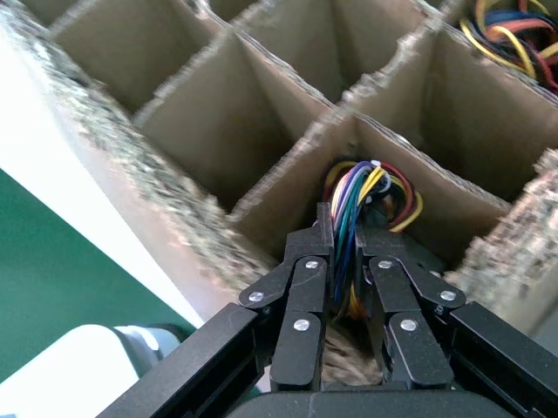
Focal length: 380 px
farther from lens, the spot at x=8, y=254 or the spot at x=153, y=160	the spot at x=8, y=254
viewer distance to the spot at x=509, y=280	5.1 inches
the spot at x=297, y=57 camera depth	10.9 inches
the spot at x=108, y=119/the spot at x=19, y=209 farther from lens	the spot at x=19, y=209
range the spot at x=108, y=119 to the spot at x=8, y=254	55.7 inches
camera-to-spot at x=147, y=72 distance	12.2 inches
